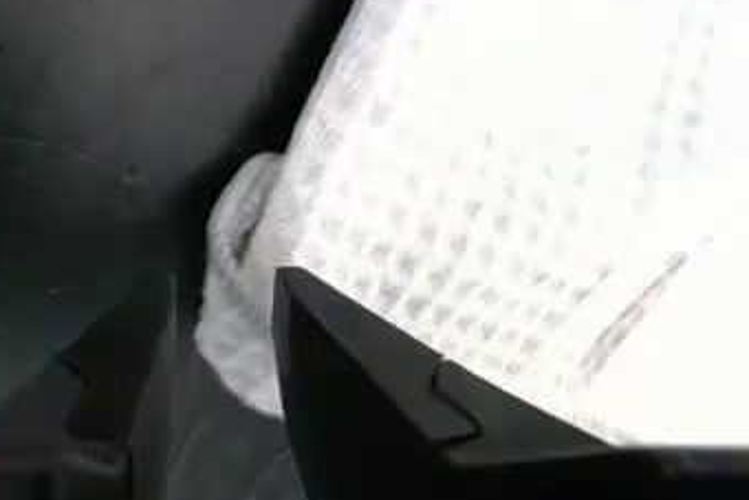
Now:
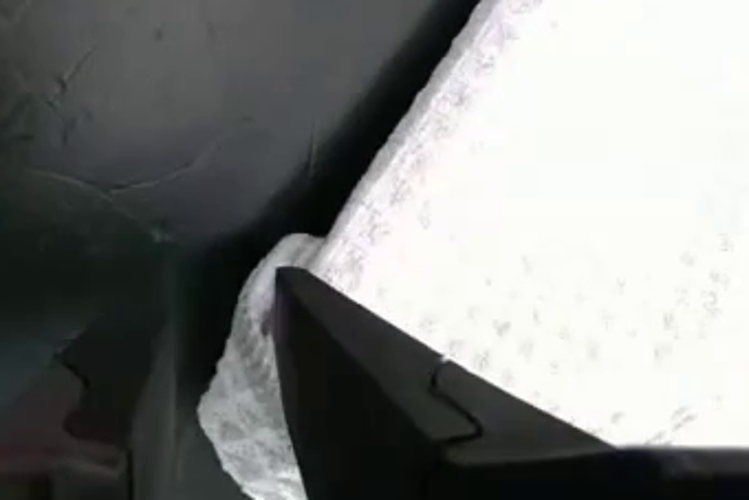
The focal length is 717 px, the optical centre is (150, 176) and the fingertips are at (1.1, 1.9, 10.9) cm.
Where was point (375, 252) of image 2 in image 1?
[331, 157]
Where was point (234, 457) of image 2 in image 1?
[233, 372]
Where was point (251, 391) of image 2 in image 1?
[233, 309]
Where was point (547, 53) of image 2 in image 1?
out of view
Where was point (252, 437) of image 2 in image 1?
[244, 350]
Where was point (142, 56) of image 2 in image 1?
[82, 11]
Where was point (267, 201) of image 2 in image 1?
[228, 130]
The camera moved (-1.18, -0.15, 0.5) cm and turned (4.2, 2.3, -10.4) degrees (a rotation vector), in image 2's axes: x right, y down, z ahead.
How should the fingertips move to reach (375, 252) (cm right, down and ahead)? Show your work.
In image 1: (331, 157)
Lens distortion: small
Corrected for the turn = (331, 157) rotated by (-4.2, -2.3, 10.4) degrees = (297, 239)
Shift in x = 297 - 375 = -78 px
Pixels from centre = 297 - 150 = 147 px
Depth = (focal length * move right - pixels from centre * move ahead) / shift = (717 * (-1.18) - 147 * 0.5) / (-78) = (-846.06 - 73.5) / (-78) = -919.56 / (-78) = 11.8 cm
Right of the camera = (x - centre x) * depth / focal length = (375 - 150) * 11.8 / 717 = 3.7 cm
Down from the camera = (y - centre y) * depth / focal length = (252 - 176) * 11.8 / 717 = 1.3 cm
From the fingertips = (right, down, depth) - fingertips = (3.7, 1.3, 11.8) - (1.1, 1.9, 10.9) = (2.6, -0.6, 0.9) cm
Is that point where the fingertips would close? maybe
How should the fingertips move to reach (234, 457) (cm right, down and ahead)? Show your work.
In image 1: (233, 372)
Lens distortion: small
Corrected for the turn = (233, 372) rotated by (-4.2, -2.3, 10.4) degrees = (163, 438)
Shift in x = 163 - 234 = -71 px
Pixels from centre = 163 - 150 = 13 px
Depth = (focal length * move right - pixels from centre * move ahead) / shift = (717 * (-1.18) - 13 * 0.5) / (-71) = (-846.06 - 6.5) / (-71) = -852.56 / (-71) = 12.0 cm
Right of the camera = (x - centre x) * depth / focal length = (234 - 150) * 12.0 / 717 = 1.4 cm
Down from the camera = (y - centre y) * depth / focal length = (457 - 176) * 12.0 / 717 = 4.7 cm
From the fingertips = (right, down, depth) - fingertips = (1.4, 4.7, 12.0) - (1.1, 1.9, 10.9) = (0.3, 2.8, 1.1) cm
Is that point where the fingertips would close? no
